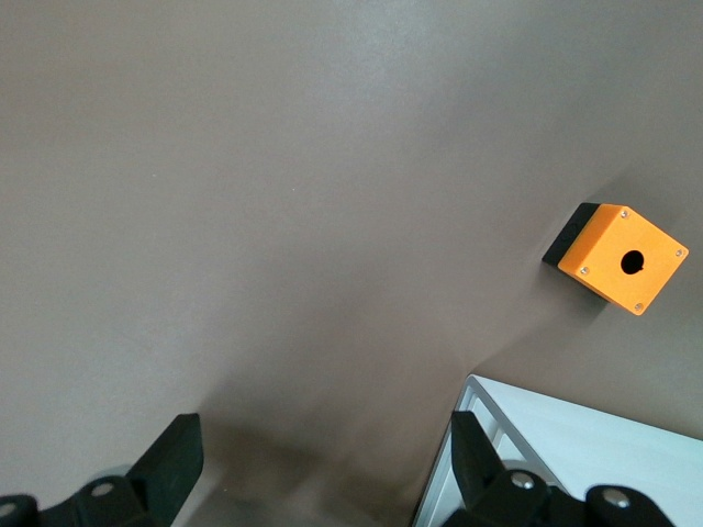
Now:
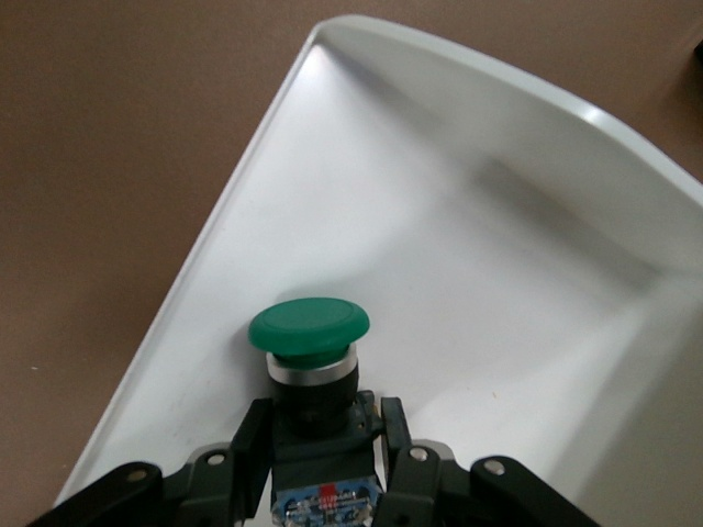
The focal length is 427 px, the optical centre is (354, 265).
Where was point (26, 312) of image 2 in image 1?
[215, 467]
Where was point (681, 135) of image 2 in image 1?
[546, 305]
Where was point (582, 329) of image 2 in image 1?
hidden
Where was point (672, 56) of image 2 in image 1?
[526, 267]
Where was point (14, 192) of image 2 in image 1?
[202, 418]
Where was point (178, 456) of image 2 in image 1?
out of view
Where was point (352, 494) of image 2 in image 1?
out of view
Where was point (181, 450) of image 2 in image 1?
out of view
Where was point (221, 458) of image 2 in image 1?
on the gripper
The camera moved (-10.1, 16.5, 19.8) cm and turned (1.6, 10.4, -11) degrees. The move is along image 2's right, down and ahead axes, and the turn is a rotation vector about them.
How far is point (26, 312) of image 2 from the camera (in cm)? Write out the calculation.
In image 1: (215, 467)
Lens distortion: small
Without the rotation = (215, 467) rotated by (-1.6, -10.4, 11) degrees = (78, 459)
Disparity in y = 459 − 312 = 147 px
Pixels from centre = 459 − 265 = 194 px
Depth = (focal length × move down − pixels from centre × move ahead) / disparity = (427 × 16.5 − 194 × 19.8) / 147 = (7045.5 − 3841.2) / 147 = 3204.3 / 147 = 21.8 cm
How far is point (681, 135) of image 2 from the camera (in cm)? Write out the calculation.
In image 1: (546, 305)
Lens distortion: small
Without the rotation = (546, 305) rotated by (-1.6, -10.4, 11) degrees = (449, 341)
Disparity in x = 449 − 681 = -232 px
Pixels from centre = 449 − 354 = 95 px
Depth = (focal length × move right − pixels from centre × move ahead) / disparity = (427 × (-10.1) − 95 × 19.8) / (-232) = (-4312.7 − 1881) / (-232) = -6193.7 / (-232) = 26.7 cm
